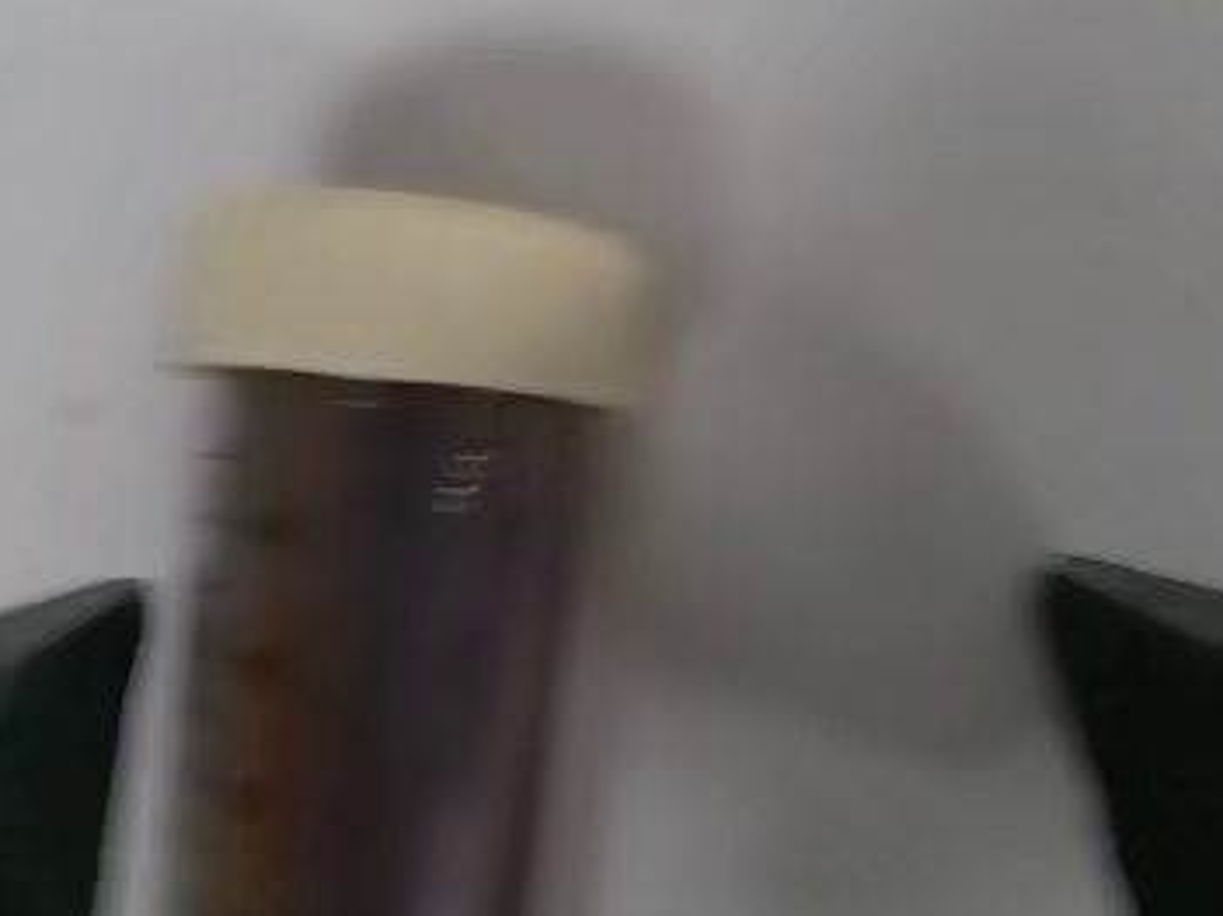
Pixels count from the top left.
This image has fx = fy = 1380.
**Teleop here, how wide is the cream cap so I can set the jaws? Answer in centimetres.**
roughly 1.2 centimetres

**I want to know how far the cream cap is from the camera. Answer in centimetres.**
roughly 9.0 centimetres

**What is the real-world size of the cream cap at its longest? Answer in centimetres.**
roughly 3.4 centimetres

